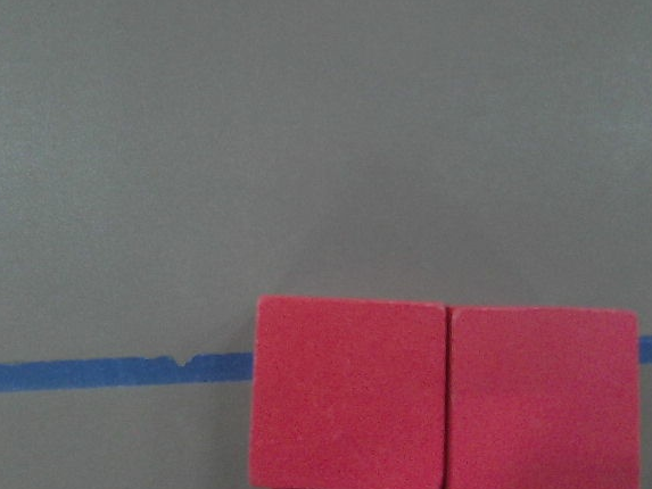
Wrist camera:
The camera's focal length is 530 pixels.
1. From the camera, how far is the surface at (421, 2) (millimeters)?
Its depth is about 206mm.
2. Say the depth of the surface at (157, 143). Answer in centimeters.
Around 19.5cm.
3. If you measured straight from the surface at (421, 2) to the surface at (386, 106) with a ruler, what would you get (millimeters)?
roughly 44mm
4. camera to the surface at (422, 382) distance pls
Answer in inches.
I'd say 5.6in.
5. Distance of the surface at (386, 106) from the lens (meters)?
Somewhere near 0.201m.
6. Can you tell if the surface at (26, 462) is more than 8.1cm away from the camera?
Yes.
